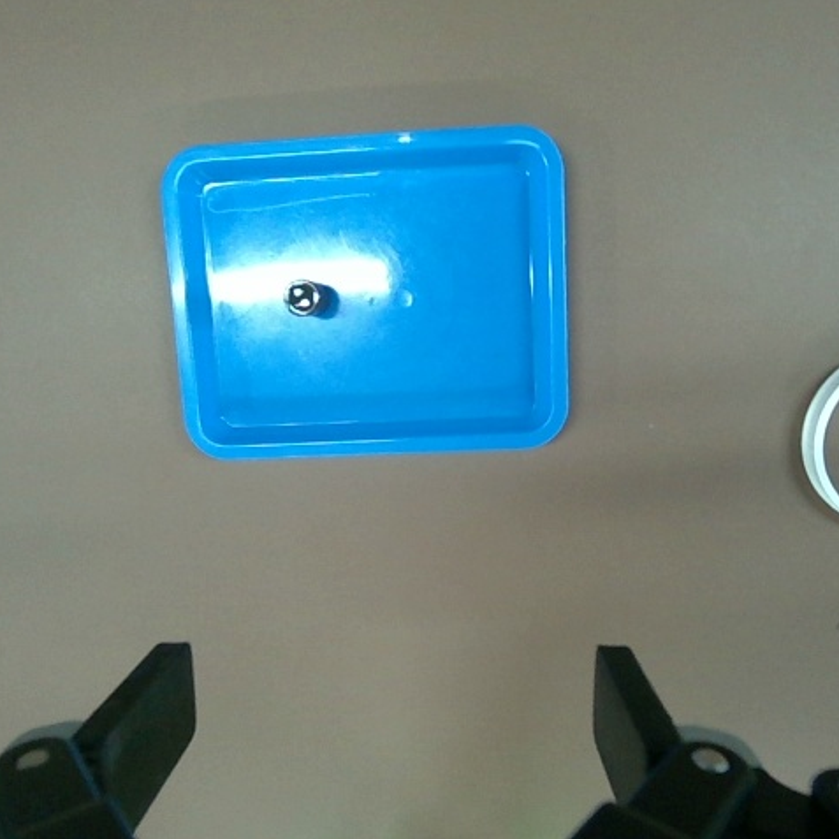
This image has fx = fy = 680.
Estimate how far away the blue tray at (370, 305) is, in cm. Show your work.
True size: about 33.0 cm
Opposite edges: (175, 304), (565, 284)
Size in pixels = sqrt((565 - 175)^2 + (304 - 284)^2) = 391 px
Depth = focal length * true size / size in pixels = 680 * 33.0 / 391 = 57.4 cm
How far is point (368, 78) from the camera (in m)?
0.569
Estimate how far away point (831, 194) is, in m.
0.567
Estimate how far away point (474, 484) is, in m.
0.622
